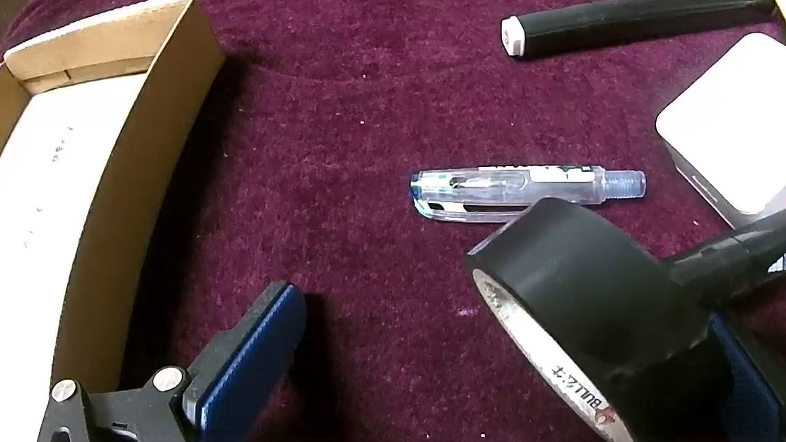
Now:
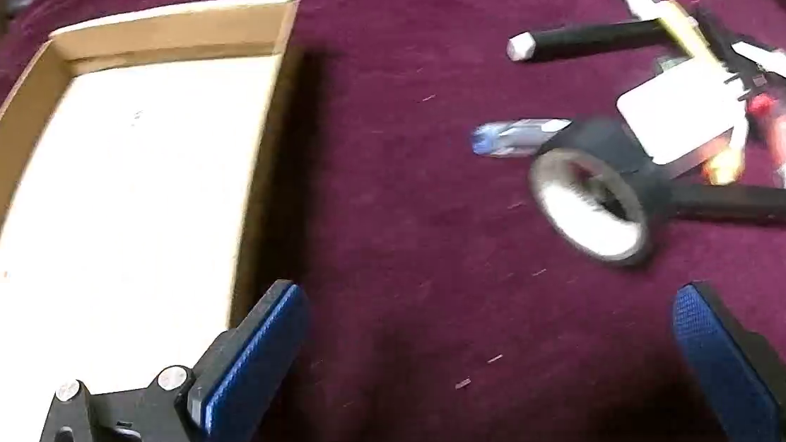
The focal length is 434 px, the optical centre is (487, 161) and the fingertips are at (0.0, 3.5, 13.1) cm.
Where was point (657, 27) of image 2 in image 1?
[727, 3]
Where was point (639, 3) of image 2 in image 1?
out of view
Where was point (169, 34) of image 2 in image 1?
[90, 49]
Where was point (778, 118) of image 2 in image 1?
out of view
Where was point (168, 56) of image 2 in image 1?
[97, 73]
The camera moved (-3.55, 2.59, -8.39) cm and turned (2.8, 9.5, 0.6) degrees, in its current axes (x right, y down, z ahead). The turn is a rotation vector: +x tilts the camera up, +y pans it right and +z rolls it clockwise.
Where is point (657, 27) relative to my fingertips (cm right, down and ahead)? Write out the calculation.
Same point in image 1: (727, 3)
Lens distortion: too large to triangulate
Depth ≈ 27.7 cm
Right of the camera ≈ 11.9 cm
Down from the camera ≈ -9.3 cm
From the fingertips = (right, down, depth) - fingertips = (11.9, -9.3, 27.7) - (0.0, 3.5, 13.1) = (11.9, -12.8, 14.6) cm
Between the fingers? no
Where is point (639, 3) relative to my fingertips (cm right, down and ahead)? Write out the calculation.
Same point in image 1: out of view, so can't triangulate
Depth ≈ 29.1 cm
Right of the camera ≈ 11.2 cm
Down from the camera ≈ -11.6 cm
From the fingertips = (right, down, depth) - fingertips = (11.2, -11.6, 29.1) - (0.0, 3.5, 13.1) = (11.2, -15.1, 16.0) cm
Between the fingers? no
